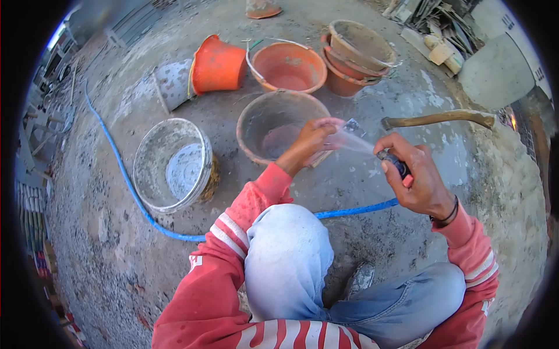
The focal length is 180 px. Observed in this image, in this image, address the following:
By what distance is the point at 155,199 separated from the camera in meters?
0.491

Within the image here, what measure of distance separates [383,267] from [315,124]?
2.090ft

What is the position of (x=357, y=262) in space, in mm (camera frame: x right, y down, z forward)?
(260, 328, 588)

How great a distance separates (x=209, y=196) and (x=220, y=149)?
0.203 meters

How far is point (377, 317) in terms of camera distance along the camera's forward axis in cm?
23.1

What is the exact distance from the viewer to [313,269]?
0.216m

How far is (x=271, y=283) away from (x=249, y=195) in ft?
0.550

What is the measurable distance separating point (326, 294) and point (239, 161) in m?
0.621

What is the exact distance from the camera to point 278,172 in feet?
1.086

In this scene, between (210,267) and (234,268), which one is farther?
(234,268)

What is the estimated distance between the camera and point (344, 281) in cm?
56.9

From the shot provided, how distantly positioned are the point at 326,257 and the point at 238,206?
18.4 centimetres

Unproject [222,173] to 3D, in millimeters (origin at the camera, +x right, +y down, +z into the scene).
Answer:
(-269, -11, 684)

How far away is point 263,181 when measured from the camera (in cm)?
33.1

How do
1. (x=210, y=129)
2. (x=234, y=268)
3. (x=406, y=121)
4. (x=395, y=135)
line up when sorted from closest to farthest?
(x=395, y=135), (x=234, y=268), (x=406, y=121), (x=210, y=129)

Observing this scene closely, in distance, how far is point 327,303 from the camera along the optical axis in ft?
1.783

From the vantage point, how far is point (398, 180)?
202 millimetres

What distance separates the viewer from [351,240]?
0.625 metres

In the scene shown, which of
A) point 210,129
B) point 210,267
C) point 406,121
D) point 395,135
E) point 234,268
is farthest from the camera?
point 210,129

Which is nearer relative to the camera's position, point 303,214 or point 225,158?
point 303,214

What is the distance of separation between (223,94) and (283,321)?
2.963ft

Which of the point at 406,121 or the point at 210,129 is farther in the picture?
the point at 210,129

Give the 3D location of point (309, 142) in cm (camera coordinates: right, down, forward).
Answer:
(3.9, -6.6, 34.5)
